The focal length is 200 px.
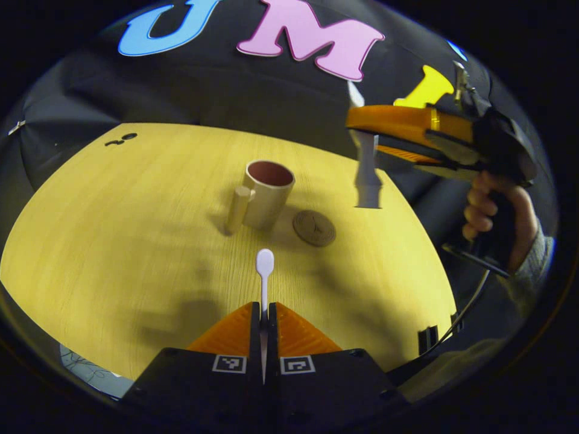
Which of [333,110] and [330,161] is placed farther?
[330,161]

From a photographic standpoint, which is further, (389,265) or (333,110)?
(333,110)

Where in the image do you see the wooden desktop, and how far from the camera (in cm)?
[110,241], 20.4 cm

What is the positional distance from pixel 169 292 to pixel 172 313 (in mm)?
34

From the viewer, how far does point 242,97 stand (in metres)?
0.462

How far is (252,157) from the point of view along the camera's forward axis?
1.611ft

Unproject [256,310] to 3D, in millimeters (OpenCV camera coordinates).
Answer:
(-21, 73, 116)

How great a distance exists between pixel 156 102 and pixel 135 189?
1.337 feet

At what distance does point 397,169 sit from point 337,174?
1.220 ft

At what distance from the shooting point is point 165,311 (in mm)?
179

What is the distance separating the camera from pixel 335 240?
36.9 centimetres

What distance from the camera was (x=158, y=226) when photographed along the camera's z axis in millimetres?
260

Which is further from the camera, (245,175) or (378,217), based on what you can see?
(378,217)

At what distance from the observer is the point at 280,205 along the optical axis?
12.20 inches

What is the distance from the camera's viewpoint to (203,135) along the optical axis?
511 millimetres

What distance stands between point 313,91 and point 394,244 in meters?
0.524

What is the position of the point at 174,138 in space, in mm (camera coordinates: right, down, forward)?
(-332, -270, 457)

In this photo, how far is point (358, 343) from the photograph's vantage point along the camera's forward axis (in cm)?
22.8
